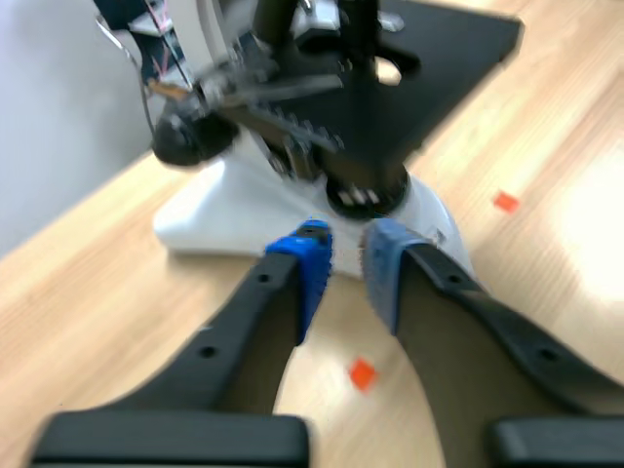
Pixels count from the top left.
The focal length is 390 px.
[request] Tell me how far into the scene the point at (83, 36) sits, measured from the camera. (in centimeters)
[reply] I'd say 118.0cm.
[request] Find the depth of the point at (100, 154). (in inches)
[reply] Its depth is about 52.1in.
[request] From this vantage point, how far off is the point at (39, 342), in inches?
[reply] 14.2in.
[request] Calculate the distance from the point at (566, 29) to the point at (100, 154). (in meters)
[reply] My estimate is 1.356m.
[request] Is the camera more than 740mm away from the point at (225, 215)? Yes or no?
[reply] no
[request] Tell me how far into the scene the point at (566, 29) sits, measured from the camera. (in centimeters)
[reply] Depth: 50.9cm.
